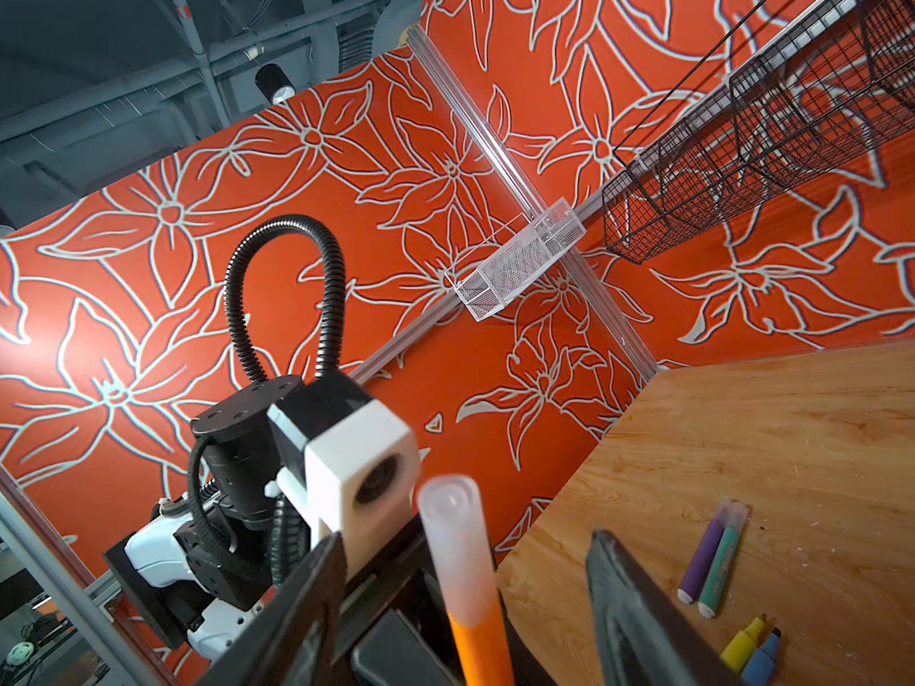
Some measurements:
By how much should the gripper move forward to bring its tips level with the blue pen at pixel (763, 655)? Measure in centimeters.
11.2
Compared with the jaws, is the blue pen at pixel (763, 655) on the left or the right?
right
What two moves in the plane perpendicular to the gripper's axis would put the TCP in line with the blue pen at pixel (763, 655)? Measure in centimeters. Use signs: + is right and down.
(25.7, 29.3)
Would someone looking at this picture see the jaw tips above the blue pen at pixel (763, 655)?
yes
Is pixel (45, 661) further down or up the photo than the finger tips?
down
